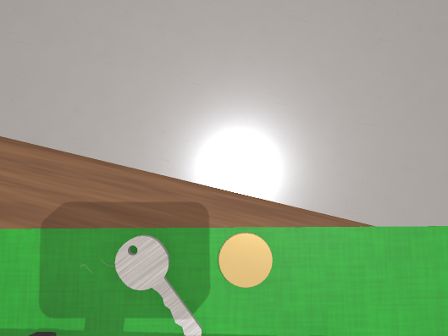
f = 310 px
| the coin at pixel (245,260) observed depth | 129 mm |
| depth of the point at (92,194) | 130 mm |
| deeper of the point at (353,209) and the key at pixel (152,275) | The point at (353,209) |
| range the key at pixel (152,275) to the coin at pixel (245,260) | 38 mm |
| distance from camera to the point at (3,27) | 1008 mm |
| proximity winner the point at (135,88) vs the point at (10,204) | The point at (10,204) |
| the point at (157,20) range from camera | 1036 mm |
